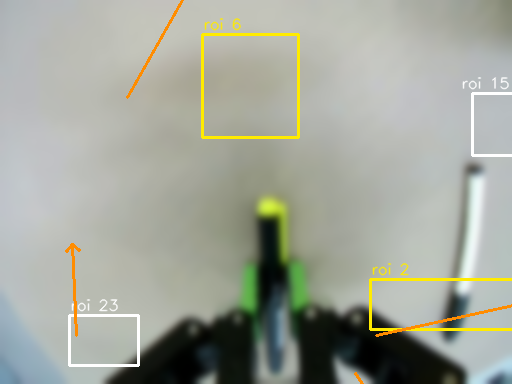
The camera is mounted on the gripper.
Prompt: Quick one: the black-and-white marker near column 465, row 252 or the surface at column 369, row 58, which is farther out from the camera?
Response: That would be the black-and-white marker near column 465, row 252.

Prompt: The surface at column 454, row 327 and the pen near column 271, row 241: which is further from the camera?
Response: The surface at column 454, row 327 is further away.

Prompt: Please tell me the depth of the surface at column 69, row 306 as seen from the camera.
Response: About 17.9 cm from the camera.

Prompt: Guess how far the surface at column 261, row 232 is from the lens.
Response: Its depth is about 14.1 cm.

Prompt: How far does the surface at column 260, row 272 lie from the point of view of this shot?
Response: The depth is 14.9 cm.

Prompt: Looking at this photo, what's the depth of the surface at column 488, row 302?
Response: Approximately 16.8 cm.

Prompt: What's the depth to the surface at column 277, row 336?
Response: Somewhere near 15.5 cm.

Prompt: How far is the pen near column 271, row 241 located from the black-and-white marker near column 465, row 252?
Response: Straight line: 12.7 cm.

